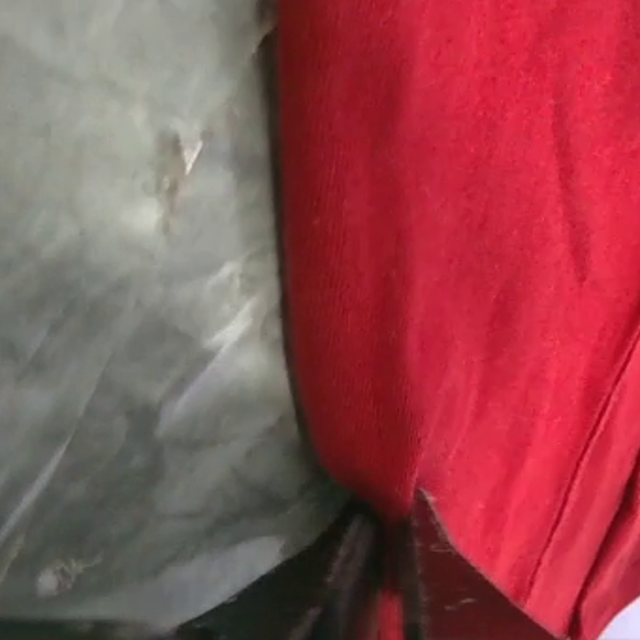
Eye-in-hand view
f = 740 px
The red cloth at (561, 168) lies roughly 72 millimeters from the fingertips.
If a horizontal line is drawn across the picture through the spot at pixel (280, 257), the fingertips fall below it.
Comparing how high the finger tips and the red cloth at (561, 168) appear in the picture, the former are lower.
